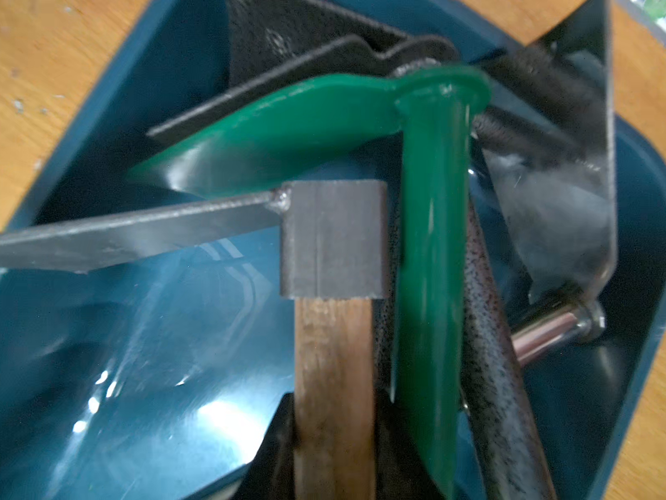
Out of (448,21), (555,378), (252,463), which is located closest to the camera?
(252,463)

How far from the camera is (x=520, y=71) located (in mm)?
127

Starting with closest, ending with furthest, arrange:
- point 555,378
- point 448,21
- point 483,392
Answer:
point 483,392 → point 448,21 → point 555,378

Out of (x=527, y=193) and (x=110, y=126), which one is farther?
(x=527, y=193)

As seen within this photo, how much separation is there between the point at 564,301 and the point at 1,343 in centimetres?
23.7

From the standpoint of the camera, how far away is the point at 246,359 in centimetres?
16.6

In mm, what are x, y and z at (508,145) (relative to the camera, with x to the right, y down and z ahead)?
(93, -52, 151)

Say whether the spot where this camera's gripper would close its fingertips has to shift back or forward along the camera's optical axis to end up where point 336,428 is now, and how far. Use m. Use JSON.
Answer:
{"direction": "back", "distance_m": 0.027}

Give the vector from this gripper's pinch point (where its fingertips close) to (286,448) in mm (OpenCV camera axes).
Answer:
(-10, -4, -26)

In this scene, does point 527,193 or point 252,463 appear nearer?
point 252,463

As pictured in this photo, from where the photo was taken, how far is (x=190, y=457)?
161mm

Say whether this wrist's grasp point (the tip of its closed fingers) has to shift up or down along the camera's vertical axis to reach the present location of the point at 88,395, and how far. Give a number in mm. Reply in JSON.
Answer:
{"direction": "down", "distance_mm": 23}

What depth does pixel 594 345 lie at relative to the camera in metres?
0.14

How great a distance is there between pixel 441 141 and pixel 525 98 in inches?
3.16

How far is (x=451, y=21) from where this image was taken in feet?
0.39

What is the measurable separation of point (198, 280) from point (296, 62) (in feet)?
0.40

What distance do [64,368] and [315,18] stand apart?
185 mm

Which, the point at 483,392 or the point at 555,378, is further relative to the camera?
the point at 555,378

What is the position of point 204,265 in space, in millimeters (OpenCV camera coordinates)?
(-76, 8, 163)

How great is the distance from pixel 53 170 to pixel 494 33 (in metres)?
0.17

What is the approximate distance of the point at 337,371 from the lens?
68 millimetres

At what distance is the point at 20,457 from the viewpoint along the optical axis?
0.418ft

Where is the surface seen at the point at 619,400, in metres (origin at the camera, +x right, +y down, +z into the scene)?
(0.123, 0.060, 0.124)

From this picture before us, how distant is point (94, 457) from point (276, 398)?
0.338 ft

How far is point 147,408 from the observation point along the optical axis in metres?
0.16

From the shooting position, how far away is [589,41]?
113 millimetres

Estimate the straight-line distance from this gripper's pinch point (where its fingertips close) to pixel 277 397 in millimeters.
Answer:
85
